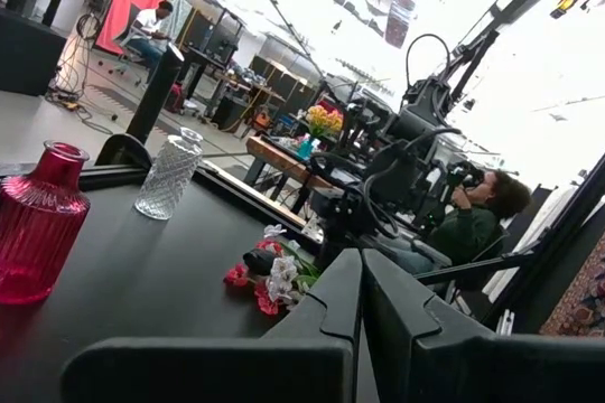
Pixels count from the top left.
Please tell me the depth of the red vase @ <38, 208> as seen from the camera. Answer: 26.9 cm
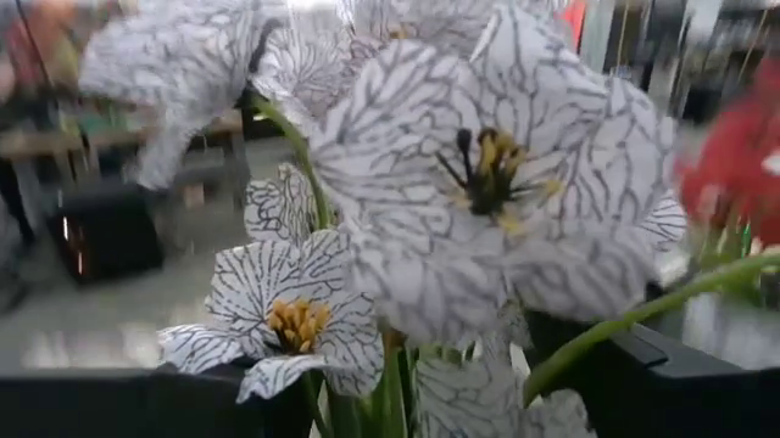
Please tell me the depth of the thin green stem @ <312, 391> as seen from the camera. Answer: 8.4 cm
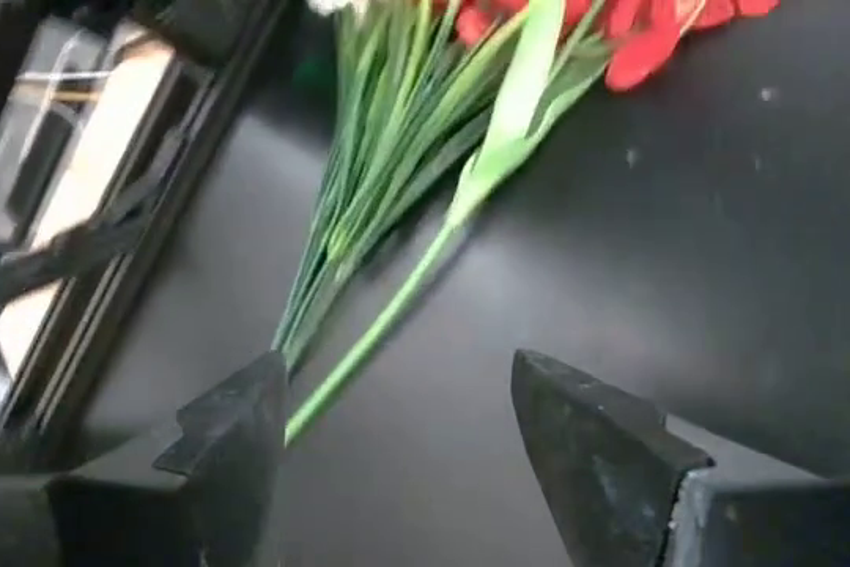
Please tell me the depth of the green stem @ <315, 407> as seen from the camera. Answer: 26.4 cm
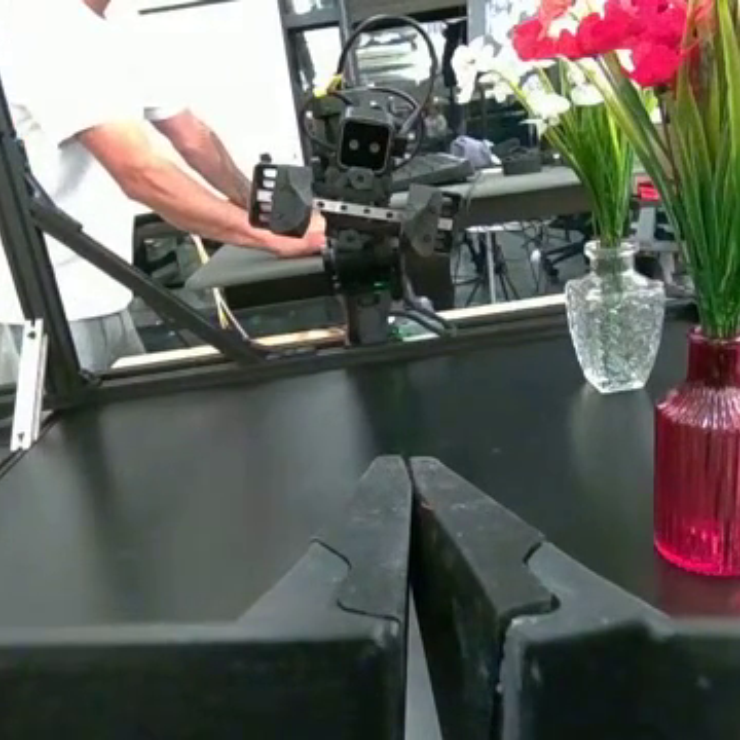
Please tell me the depth of the red vase @ <718, 420> as seen from the camera. Answer: 32.9 cm
